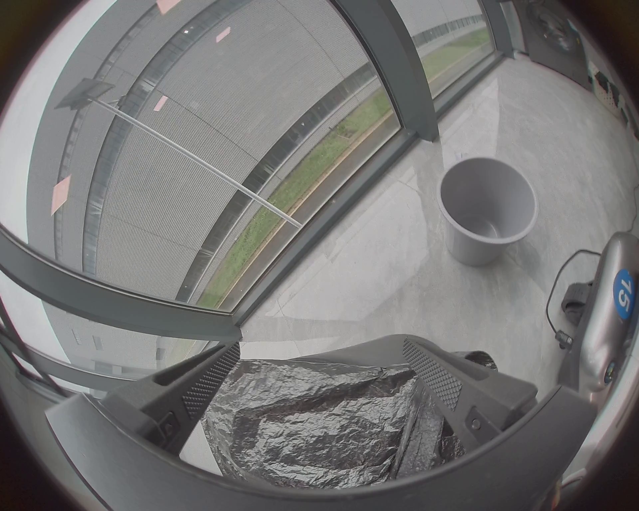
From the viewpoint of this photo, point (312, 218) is 80 centimeters away.
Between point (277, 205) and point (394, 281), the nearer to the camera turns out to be point (394, 281).
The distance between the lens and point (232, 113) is 39 centimeters.
